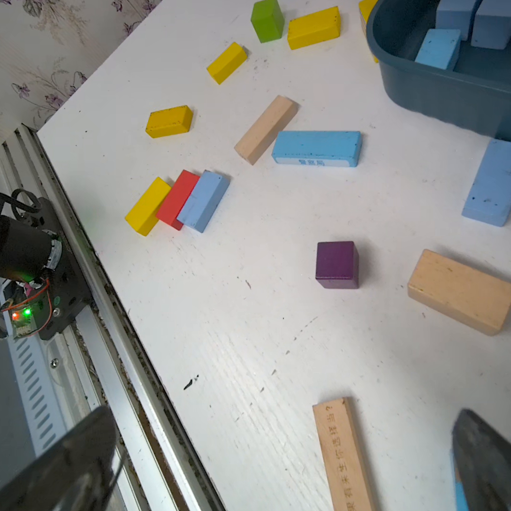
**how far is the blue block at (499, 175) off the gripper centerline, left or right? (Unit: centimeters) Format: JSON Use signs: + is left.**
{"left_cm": -16.1}

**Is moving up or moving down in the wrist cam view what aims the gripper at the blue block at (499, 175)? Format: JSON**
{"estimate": "up"}

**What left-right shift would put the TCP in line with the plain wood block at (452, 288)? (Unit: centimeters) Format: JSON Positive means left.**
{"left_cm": -11.0}

